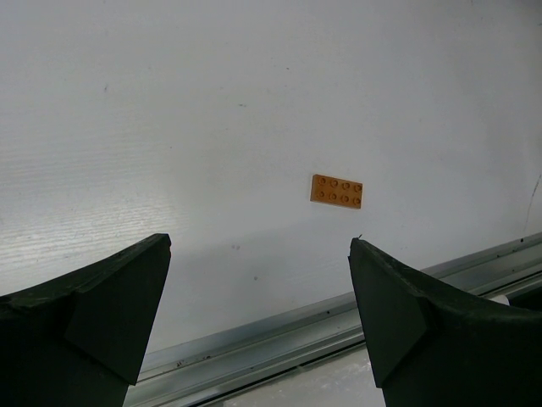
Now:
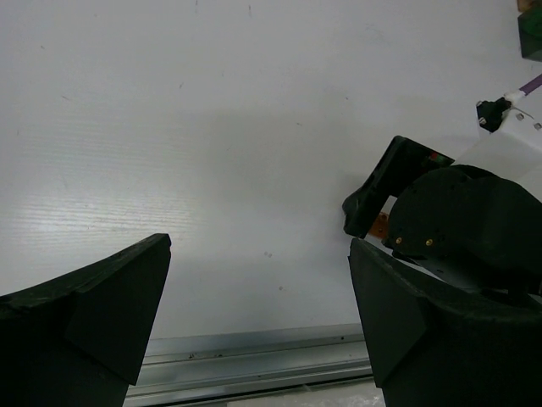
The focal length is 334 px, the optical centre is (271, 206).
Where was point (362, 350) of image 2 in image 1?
[351, 321]
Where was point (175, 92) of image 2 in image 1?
[103, 97]
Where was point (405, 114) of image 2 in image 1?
[352, 74]
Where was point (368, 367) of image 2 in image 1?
[359, 335]
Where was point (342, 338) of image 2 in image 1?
[328, 313]
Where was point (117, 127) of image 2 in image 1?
[46, 147]
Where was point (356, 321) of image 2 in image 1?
[339, 294]
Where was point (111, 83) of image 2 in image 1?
[28, 100]
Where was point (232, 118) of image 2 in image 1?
[171, 113]
